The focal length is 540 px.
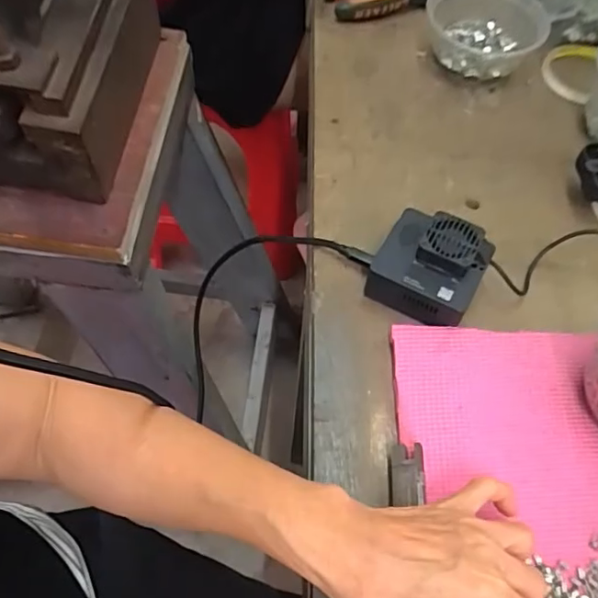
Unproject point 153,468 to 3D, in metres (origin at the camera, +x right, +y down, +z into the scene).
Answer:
(-0.080, 0.095, 0.291)

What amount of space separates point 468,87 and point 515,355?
0.294 metres

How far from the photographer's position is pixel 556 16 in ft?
2.006

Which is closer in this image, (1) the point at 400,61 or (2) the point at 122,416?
(2) the point at 122,416

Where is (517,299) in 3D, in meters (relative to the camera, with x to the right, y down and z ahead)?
(0.174, 0.004, 0.433)

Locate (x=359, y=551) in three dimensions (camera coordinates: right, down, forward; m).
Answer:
(0.031, 0.127, 0.252)

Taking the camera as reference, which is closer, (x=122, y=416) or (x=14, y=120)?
(x=122, y=416)

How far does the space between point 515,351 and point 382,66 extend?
325 mm

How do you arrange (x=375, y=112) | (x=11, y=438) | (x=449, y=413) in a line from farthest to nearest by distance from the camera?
(x=375, y=112) → (x=449, y=413) → (x=11, y=438)

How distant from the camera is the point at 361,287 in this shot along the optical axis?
43.5cm

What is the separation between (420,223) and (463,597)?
0.276m

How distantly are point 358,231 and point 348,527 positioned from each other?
25.5cm

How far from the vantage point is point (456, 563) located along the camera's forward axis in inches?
9.65

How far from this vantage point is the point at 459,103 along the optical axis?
56.1cm

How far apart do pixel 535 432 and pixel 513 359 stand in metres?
0.057

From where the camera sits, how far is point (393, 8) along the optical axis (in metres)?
0.615

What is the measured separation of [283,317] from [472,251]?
781 mm

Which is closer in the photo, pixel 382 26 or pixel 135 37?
pixel 135 37

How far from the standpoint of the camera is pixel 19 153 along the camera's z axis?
1.589 feet

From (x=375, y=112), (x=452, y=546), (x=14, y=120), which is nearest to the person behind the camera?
(x=452, y=546)

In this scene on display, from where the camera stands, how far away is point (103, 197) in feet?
1.677

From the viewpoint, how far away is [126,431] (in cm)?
30.0

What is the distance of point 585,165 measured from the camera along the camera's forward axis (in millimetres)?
472
